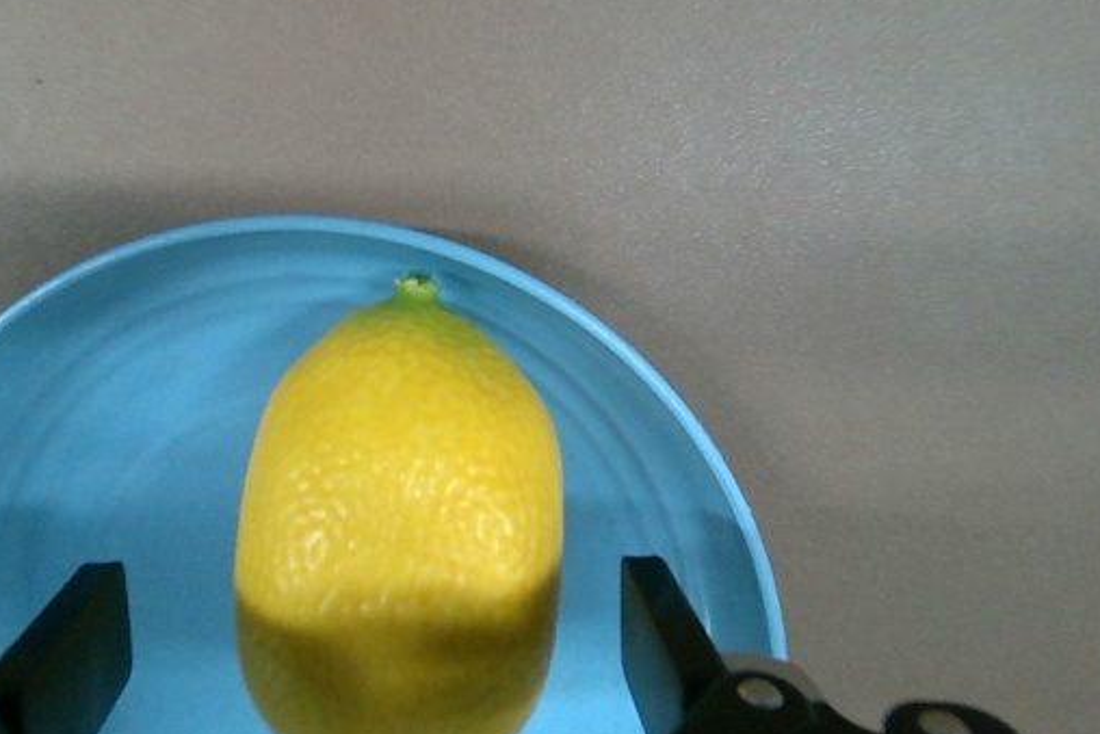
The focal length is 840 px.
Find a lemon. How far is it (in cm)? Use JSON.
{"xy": [399, 529], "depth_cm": 13.1}
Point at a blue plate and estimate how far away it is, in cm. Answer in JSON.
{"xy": [18, 434], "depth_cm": 18.0}
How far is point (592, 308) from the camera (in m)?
0.188
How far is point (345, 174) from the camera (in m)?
0.189
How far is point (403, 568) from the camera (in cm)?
13.0
